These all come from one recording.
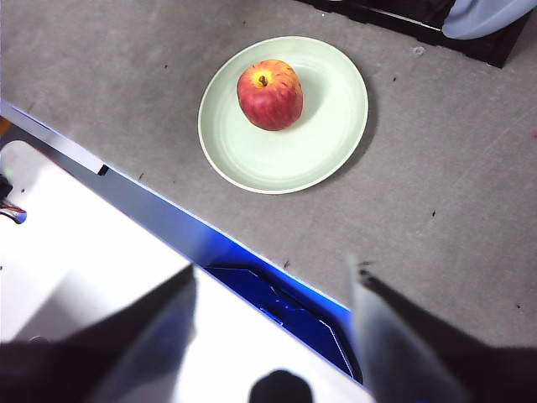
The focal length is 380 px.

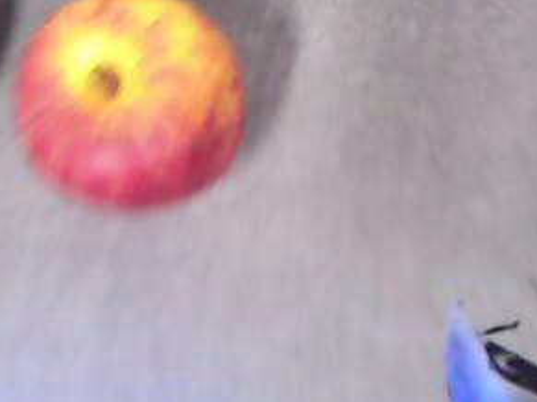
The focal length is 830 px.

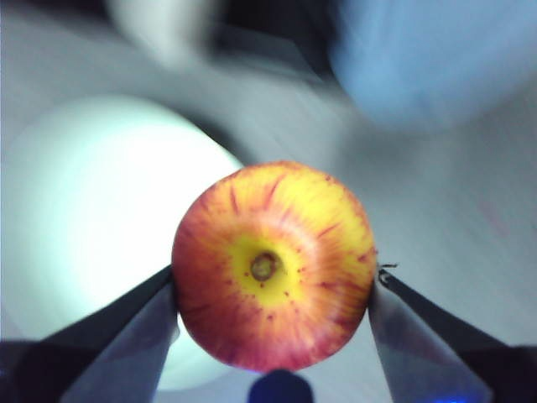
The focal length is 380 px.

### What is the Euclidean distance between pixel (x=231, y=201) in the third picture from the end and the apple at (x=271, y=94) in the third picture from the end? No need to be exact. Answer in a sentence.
Pixel (x=231, y=201) in the third picture from the end and the apple at (x=271, y=94) in the third picture from the end are 13 cm apart.

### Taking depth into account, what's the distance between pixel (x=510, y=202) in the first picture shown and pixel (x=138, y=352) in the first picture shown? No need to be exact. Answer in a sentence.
Measured in 3D, the distance from pixel (x=510, y=202) in the first picture shown to pixel (x=138, y=352) in the first picture shown is 40 cm.

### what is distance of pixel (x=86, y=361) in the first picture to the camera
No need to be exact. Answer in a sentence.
Pixel (x=86, y=361) in the first picture lies at roughly 6 cm from the camera.

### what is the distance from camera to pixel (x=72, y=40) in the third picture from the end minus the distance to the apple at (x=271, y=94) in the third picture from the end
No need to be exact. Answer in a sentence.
The distance from the camera to pixel (x=72, y=40) in the third picture from the end exceeds that to the apple at (x=271, y=94) in the third picture from the end by 18 cm.

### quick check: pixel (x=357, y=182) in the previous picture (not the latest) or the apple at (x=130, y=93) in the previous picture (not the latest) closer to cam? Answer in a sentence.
Depth-wise, of pixel (x=357, y=182) in the previous picture (not the latest) and the apple at (x=130, y=93) in the previous picture (not the latest), the nearer is the apple at (x=130, y=93) in the previous picture (not the latest).

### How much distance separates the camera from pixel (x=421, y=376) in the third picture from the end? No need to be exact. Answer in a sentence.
The distance between the camera and pixel (x=421, y=376) in the third picture from the end comes out to 8 cm.

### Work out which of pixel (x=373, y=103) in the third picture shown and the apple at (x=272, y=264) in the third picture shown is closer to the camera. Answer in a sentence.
Comparing how far pixel (x=373, y=103) in the third picture shown and the apple at (x=272, y=264) in the third picture shown are from the camera, the nearer is the apple at (x=272, y=264) in the third picture shown.

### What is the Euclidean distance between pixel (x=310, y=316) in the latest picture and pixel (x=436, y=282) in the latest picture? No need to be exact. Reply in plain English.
Straight-line distance, pixel (x=310, y=316) in the latest picture to pixel (x=436, y=282) in the latest picture: 21 cm.

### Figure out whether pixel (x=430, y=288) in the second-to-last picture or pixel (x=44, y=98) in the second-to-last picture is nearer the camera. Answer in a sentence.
Comparing pixel (x=44, y=98) in the second-to-last picture and pixel (x=430, y=288) in the second-to-last picture, the smaller distance from the camera belongs to pixel (x=44, y=98) in the second-to-last picture.

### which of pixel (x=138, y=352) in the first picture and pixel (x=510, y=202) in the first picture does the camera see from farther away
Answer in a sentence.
Between pixel (x=138, y=352) in the first picture and pixel (x=510, y=202) in the first picture, the greater distance from the camera belongs to pixel (x=510, y=202) in the first picture.

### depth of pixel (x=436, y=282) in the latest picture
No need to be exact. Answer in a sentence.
Pixel (x=436, y=282) in the latest picture sits 29 cm from the camera.

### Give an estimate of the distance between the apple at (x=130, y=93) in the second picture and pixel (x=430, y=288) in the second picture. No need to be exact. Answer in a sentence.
The real-world distance between the apple at (x=130, y=93) in the second picture and pixel (x=430, y=288) in the second picture is approximately 12 cm.

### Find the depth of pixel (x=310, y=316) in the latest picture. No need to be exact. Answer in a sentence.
From where the picture was taken, pixel (x=310, y=316) in the latest picture is about 11 cm away.

